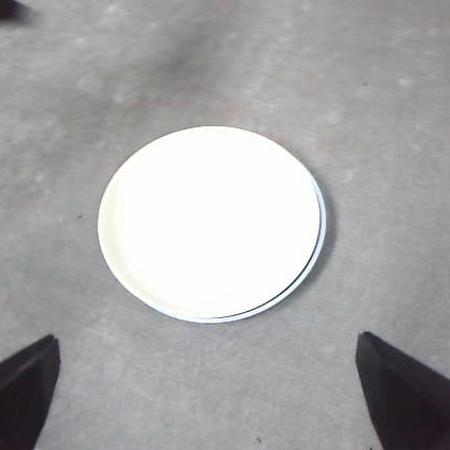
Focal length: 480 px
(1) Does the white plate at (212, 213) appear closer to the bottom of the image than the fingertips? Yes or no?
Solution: No
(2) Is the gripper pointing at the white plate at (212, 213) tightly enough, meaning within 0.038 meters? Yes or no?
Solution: No
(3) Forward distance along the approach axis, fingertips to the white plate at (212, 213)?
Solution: 34.5 centimeters
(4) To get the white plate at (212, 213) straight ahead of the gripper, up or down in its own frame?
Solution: Down
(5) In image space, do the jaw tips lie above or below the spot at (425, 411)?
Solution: Above
